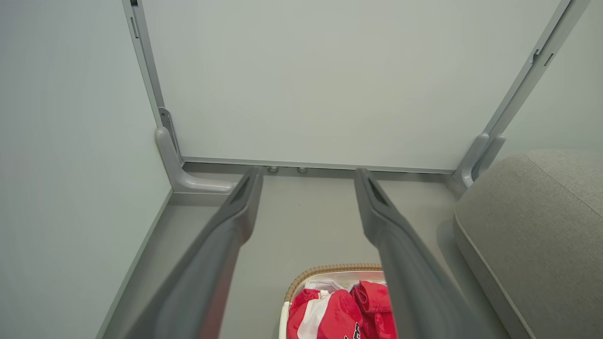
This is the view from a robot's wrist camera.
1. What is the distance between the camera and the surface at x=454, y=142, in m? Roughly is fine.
~0.74 m
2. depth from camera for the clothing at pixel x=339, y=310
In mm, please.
~362 mm
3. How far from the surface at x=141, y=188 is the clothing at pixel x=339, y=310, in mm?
~436 mm
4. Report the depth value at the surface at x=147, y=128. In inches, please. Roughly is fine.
~18 in
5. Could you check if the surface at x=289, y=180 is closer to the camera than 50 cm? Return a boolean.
False
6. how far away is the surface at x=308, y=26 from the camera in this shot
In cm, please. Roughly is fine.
~51 cm
